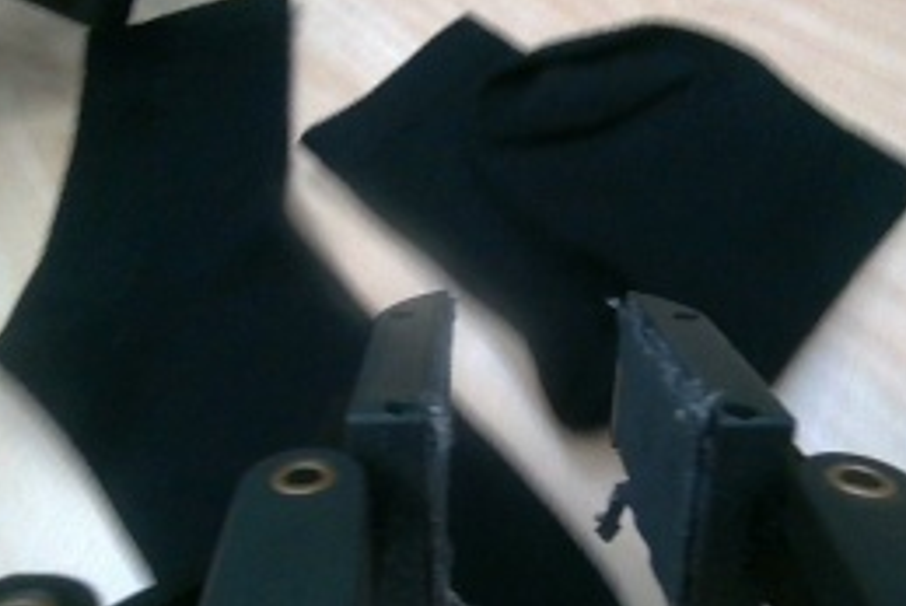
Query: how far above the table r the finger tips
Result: About 6.4 centimeters
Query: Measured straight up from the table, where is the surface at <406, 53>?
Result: About 0.0 centimeters
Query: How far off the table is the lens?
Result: About 16.5 centimeters
